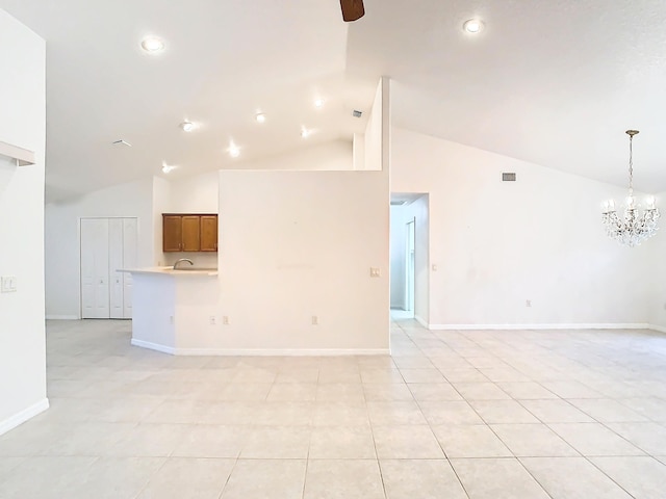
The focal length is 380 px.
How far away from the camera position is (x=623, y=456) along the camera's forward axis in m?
2.42

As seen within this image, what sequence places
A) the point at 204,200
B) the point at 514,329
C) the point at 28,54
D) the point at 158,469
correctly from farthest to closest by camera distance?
1. the point at 204,200
2. the point at 514,329
3. the point at 28,54
4. the point at 158,469

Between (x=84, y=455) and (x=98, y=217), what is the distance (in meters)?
6.12

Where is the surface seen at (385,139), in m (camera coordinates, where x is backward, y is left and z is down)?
(-4.87, -0.68, -1.41)

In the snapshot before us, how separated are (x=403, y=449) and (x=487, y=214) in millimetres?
4963

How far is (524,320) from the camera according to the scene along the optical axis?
651 cm

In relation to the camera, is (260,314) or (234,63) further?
(260,314)

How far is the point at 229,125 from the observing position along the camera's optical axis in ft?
19.2

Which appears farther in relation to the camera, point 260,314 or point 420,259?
point 420,259

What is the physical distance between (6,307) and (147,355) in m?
2.28

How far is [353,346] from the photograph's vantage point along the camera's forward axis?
488 centimetres

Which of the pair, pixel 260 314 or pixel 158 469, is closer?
pixel 158 469

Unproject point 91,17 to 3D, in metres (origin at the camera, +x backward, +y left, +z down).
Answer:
(-2.89, 1.84, -1.77)

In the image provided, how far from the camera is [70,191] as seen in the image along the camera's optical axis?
716cm

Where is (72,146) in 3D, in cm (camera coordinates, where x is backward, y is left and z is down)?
(-520, 358, -142)

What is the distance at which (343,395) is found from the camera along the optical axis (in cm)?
348

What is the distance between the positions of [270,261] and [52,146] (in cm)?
336

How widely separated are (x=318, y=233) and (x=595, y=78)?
334 centimetres

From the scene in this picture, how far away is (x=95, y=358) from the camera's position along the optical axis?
15.3 feet

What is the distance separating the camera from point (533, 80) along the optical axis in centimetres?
401

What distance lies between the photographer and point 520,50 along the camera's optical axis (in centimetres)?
353

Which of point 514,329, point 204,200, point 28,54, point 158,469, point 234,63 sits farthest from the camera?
point 204,200

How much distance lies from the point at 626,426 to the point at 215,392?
3382 millimetres
